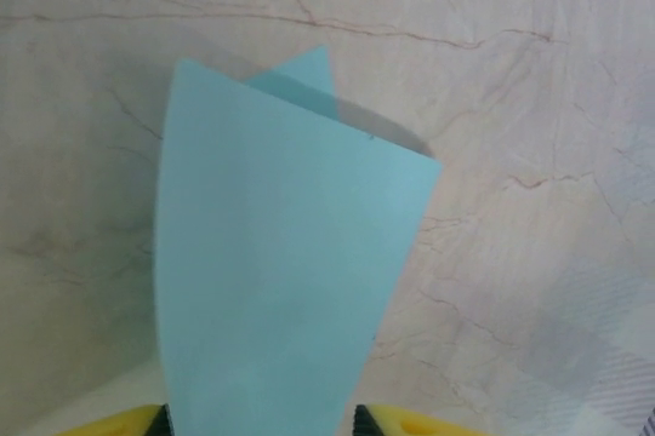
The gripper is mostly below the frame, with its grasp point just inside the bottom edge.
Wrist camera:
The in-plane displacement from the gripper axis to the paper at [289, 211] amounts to 0.2 inches right and 1.2 inches up.
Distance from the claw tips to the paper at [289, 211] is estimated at 1.9 inches.
